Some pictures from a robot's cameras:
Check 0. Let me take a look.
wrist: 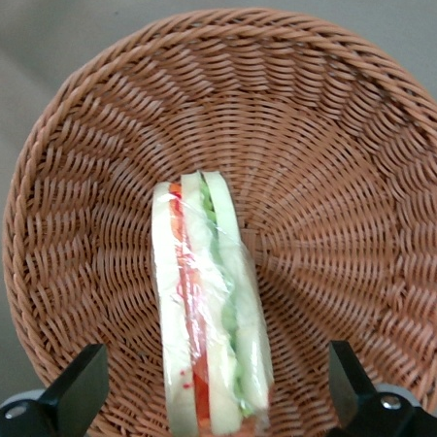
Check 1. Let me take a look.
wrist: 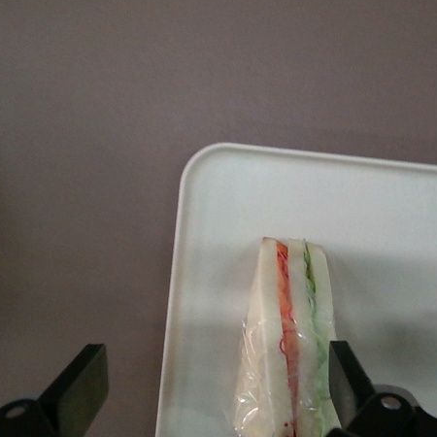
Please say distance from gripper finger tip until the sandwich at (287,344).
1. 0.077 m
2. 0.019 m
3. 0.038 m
1
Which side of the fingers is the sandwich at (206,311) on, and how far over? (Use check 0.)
Left: 0.006 m
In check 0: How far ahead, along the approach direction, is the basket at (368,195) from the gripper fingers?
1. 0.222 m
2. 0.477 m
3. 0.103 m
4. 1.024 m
3
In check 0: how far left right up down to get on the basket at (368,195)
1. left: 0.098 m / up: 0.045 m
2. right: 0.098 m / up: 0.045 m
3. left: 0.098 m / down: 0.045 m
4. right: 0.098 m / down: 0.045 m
2
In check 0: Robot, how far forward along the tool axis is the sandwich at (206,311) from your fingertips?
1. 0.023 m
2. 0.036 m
1
